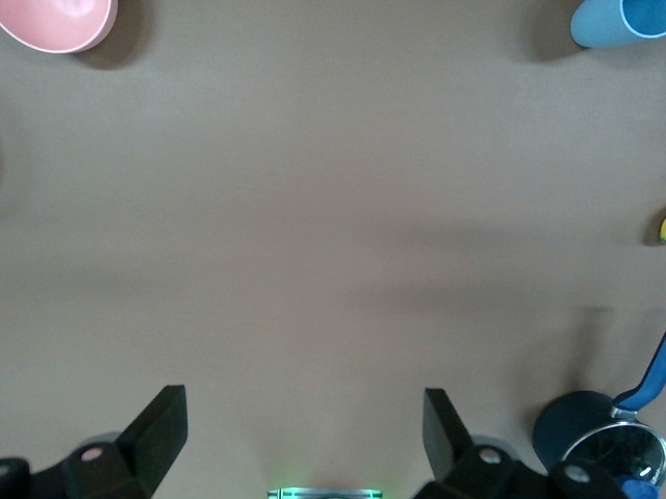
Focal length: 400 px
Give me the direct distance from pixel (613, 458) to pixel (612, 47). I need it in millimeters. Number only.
569
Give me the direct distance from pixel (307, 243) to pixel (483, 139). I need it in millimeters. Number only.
273
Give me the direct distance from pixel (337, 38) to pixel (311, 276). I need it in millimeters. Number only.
308
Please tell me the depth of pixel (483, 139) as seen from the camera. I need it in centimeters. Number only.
53.0
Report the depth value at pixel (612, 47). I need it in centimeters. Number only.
50.8
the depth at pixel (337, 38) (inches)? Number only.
19.3
